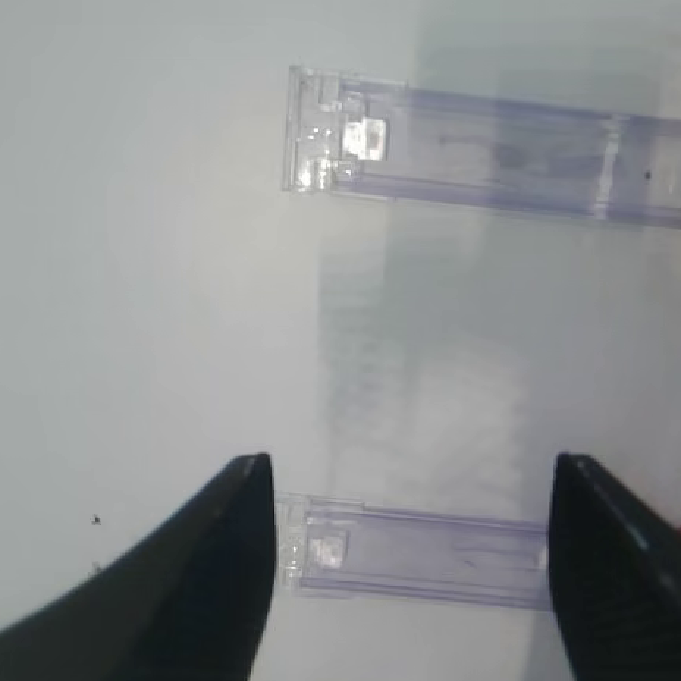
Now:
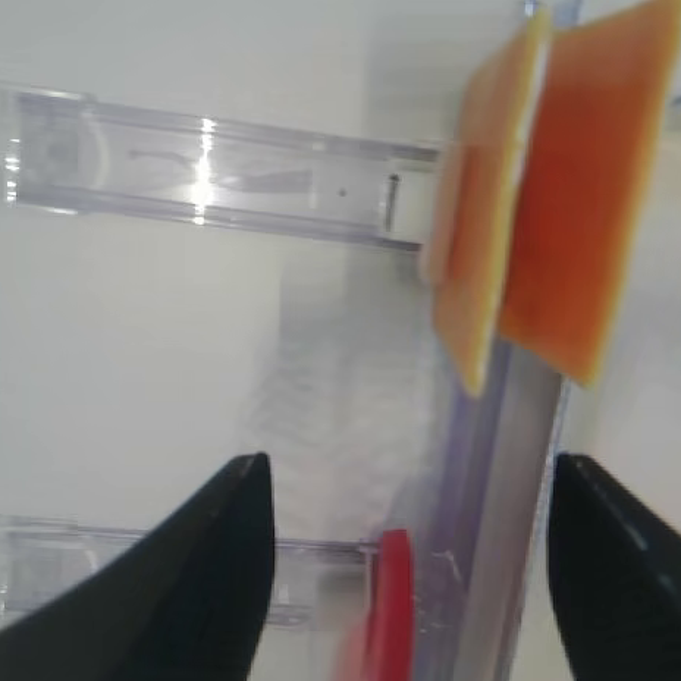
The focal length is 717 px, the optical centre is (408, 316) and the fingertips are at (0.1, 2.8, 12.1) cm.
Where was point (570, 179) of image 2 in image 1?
out of view
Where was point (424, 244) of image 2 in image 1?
out of view
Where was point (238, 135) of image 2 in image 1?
[546, 119]
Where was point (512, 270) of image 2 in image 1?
out of view
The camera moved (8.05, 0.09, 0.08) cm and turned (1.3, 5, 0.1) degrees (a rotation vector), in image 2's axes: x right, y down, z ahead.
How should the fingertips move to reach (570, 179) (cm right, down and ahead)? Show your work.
Match in image 1: out of view, so can't triangulate
Estimated depth: about 17.8 cm
Right of the camera = (x - centre x) * depth / focal length = (570 - 408) * 17.8 / 717 = 4.0 cm
Down from the camera = (y - centre y) * depth / focal length = (179 - 316) * 17.8 / 717 = -3.4 cm
From the fingertips = (right, down, depth) - fingertips = (4.0, -3.4, 17.8) - (0.1, 2.8, 12.1) = (3.9, -6.2, 5.7) cm
If I closed now, would that point be between the fingertips? no
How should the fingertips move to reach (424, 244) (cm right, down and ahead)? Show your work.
Match in image 1: out of view, so can't triangulate
Estimated depth: about 20.6 cm
Right of the camera = (x - centre x) * depth / focal length = (424 - 408) * 20.6 / 717 = 0.5 cm
Down from the camera = (y - centre y) * depth / focal length = (244 - 316) * 20.6 / 717 = -2.1 cm
From the fingertips = (right, down, depth) - fingertips = (0.5, -2.1, 20.6) - (0.1, 2.8, 12.1) = (0.4, -4.9, 8.5) cm
If I closed now, would that point be between the fingertips? no
